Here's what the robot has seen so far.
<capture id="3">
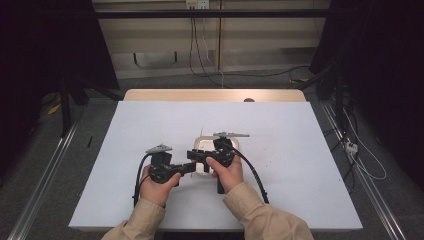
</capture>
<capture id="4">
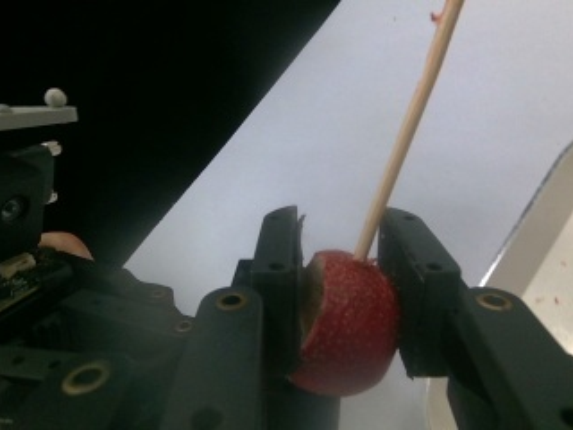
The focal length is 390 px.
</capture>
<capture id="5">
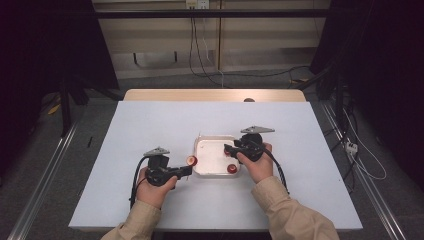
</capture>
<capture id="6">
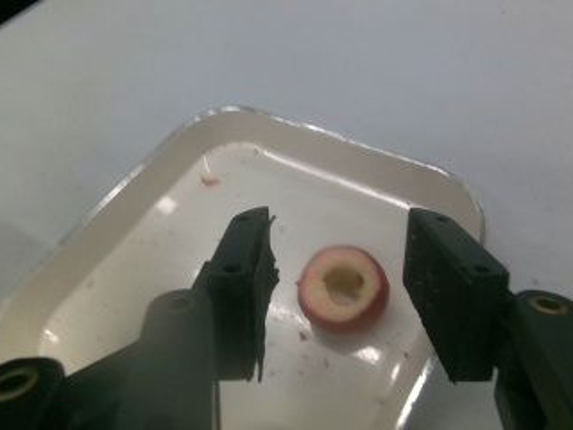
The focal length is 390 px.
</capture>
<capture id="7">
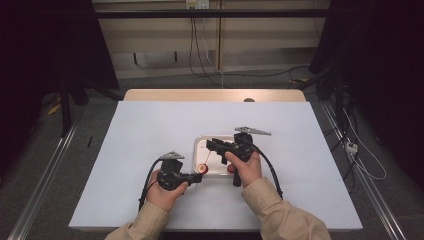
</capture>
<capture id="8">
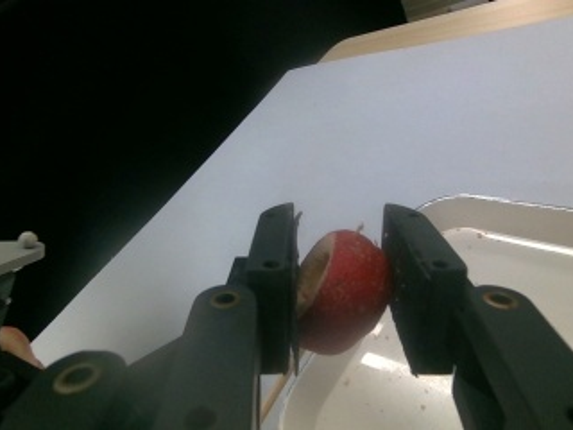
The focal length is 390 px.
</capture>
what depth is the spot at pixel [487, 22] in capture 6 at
Somewhere near 22 cm.
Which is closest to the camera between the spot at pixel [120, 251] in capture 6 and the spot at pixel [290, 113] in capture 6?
The spot at pixel [120, 251] in capture 6 is in front.
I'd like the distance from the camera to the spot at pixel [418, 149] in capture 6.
Depth: 18 cm.
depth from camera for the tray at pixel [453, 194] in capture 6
The camera is 14 cm from the tray at pixel [453, 194] in capture 6.
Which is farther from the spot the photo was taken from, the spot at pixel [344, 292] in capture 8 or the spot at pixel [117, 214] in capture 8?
The more distant is the spot at pixel [117, 214] in capture 8.
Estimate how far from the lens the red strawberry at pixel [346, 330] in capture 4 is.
Maybe 8 cm.
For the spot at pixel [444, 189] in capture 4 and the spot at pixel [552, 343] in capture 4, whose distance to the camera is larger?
the spot at pixel [444, 189] in capture 4
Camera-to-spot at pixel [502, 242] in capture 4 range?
Looks like 16 cm.
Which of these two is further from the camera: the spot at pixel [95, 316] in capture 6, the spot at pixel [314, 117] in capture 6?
Looks like the spot at pixel [314, 117] in capture 6.
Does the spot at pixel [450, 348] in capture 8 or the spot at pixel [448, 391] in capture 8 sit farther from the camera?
Farther: the spot at pixel [448, 391] in capture 8
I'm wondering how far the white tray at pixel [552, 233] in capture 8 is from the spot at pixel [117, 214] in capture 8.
They're about 60 cm apart.
